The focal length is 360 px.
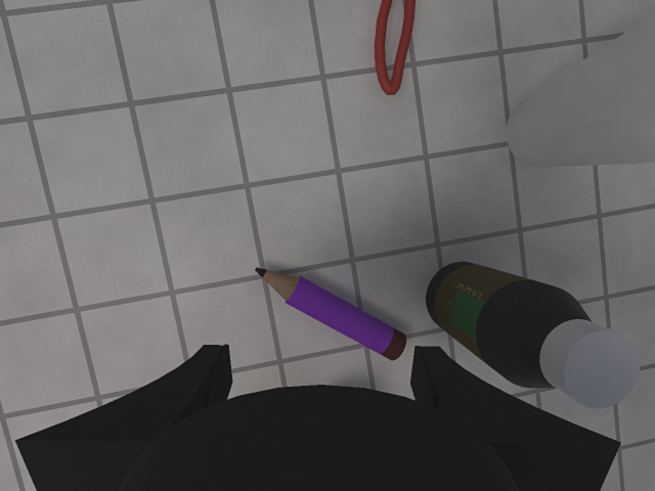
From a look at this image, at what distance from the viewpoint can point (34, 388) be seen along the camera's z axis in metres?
0.22

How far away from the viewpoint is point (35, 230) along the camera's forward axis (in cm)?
21.6

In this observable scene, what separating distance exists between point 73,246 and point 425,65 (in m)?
0.24

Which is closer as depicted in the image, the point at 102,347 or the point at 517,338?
the point at 517,338

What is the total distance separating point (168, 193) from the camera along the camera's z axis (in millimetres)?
221

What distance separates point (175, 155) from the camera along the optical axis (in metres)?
0.22

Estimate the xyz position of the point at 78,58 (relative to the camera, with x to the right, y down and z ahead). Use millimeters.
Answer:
(-144, -108, 209)

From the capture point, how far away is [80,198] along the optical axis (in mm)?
216

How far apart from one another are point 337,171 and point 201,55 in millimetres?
105

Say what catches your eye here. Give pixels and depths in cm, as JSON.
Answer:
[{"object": "marker", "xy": [337, 313], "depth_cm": 21.8}, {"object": "bottle", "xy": [532, 333], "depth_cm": 14.9}]

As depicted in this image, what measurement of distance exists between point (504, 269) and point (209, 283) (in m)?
0.20

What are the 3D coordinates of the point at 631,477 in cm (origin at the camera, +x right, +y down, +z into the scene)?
(22.7, 17.3, 27.0)

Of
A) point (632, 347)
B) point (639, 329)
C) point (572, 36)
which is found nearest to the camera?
point (632, 347)

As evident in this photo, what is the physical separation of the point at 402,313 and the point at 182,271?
0.14 m

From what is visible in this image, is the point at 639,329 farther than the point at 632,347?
Yes

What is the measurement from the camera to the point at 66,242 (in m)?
0.22

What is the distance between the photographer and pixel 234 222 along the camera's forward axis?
0.23 metres

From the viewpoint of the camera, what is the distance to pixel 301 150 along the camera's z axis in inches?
8.88
